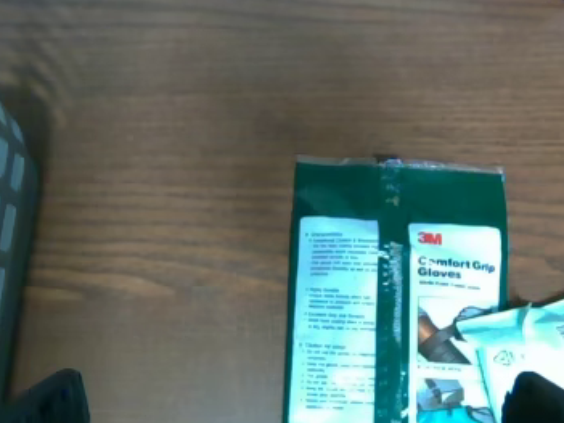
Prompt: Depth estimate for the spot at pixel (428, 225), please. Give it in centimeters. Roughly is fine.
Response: The camera is 33 cm from the spot at pixel (428, 225).

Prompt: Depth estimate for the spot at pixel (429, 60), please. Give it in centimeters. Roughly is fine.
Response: The camera is 38 cm from the spot at pixel (429, 60).

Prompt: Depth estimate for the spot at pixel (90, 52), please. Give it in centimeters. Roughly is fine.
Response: The camera is 39 cm from the spot at pixel (90, 52).

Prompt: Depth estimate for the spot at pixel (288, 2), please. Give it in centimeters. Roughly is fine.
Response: The camera is 40 cm from the spot at pixel (288, 2).

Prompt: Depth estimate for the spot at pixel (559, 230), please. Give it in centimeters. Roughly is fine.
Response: The camera is 34 cm from the spot at pixel (559, 230).

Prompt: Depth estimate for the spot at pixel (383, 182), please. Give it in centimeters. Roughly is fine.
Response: The camera is 35 cm from the spot at pixel (383, 182).

